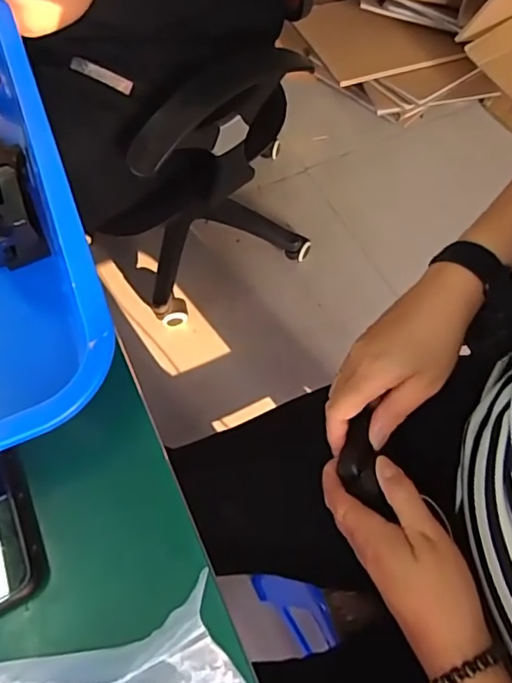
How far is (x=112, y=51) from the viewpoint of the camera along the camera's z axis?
0.67 meters

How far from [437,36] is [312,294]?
29.31 inches

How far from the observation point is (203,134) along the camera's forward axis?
2.280 feet

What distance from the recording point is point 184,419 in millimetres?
1148

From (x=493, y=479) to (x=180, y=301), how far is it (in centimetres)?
84.1

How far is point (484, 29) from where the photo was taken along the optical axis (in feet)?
3.85

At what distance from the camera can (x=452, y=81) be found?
1273 millimetres

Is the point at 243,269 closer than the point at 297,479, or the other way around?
the point at 297,479

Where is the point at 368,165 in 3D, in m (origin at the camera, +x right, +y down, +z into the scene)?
(0.288, -0.454, 1.369)

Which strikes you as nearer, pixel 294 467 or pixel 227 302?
pixel 294 467

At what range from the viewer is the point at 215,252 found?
4.106 ft

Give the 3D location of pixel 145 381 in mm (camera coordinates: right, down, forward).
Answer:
(-222, 73, 1138)

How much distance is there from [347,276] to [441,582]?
945mm

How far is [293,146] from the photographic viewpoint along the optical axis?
135.8 cm

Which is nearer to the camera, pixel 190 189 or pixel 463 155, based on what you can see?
pixel 190 189

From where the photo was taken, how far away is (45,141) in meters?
0.34

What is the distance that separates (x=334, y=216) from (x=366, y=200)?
96 mm

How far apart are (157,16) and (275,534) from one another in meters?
0.61

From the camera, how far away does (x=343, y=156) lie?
4.502 feet

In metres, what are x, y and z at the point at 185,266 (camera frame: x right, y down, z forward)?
(-0.157, -0.169, 1.217)

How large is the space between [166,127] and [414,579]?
537mm

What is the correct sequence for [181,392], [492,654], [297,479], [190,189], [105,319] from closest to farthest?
[105,319]
[492,654]
[297,479]
[190,189]
[181,392]

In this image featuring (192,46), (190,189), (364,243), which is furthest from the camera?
(364,243)
